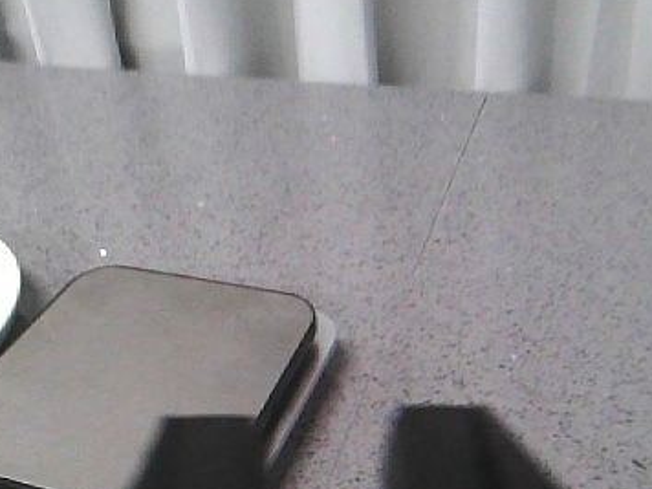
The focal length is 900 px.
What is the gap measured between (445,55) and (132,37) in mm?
285

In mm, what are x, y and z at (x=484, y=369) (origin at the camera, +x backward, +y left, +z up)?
(-447, -78, -61)

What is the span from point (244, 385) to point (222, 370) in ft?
0.05

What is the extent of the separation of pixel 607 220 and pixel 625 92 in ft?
0.64

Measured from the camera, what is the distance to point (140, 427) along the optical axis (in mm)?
378

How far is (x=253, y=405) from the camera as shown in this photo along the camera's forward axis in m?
0.38

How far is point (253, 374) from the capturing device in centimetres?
39.8

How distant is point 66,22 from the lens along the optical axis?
81.5 cm

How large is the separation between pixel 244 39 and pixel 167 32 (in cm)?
8.0

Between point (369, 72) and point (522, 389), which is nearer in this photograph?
point (522, 389)

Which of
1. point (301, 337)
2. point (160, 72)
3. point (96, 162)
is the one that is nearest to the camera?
point (301, 337)

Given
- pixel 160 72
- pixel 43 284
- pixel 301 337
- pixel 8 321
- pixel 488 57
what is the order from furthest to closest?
pixel 160 72 → pixel 488 57 → pixel 43 284 → pixel 8 321 → pixel 301 337

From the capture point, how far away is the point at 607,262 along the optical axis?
1.687 ft

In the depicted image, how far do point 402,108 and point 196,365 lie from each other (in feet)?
1.16

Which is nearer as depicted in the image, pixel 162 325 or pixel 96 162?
pixel 162 325

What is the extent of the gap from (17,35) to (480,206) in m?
0.50

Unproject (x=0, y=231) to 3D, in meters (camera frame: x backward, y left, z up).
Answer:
(-0.581, 0.211, 0.008)

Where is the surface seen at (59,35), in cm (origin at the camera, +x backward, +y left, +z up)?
(-82.3, 24.5, 19.2)

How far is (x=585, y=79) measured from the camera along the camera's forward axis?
716mm

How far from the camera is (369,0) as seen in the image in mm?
715

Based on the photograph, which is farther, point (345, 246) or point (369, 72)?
point (369, 72)

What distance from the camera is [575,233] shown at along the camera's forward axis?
541mm

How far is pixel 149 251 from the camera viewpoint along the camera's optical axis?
55.3 centimetres
